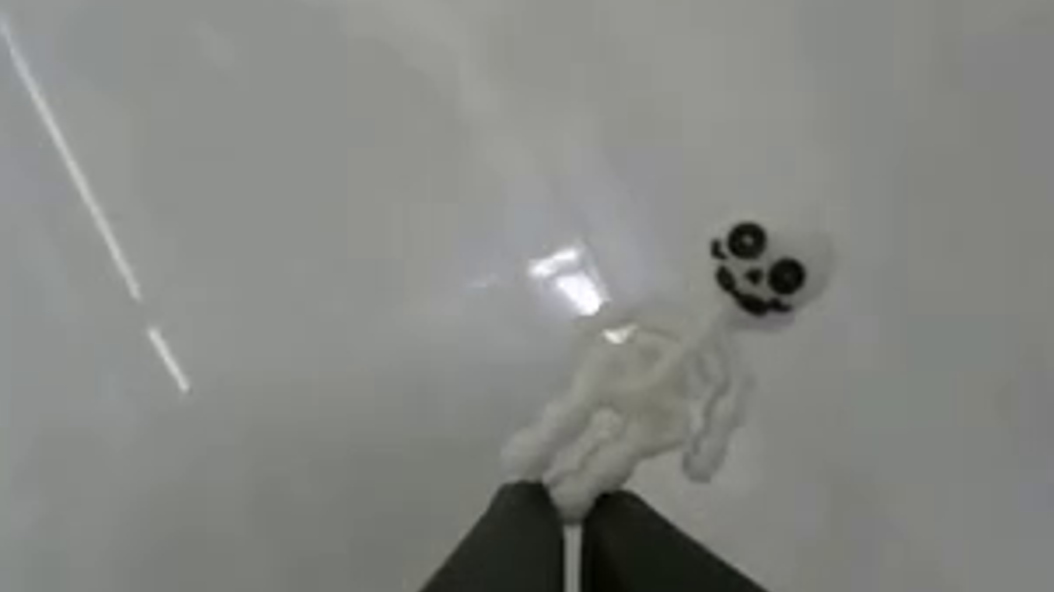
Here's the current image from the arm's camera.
Can I get the width of the black-eyed skull? Report lengths in millimetres. 17
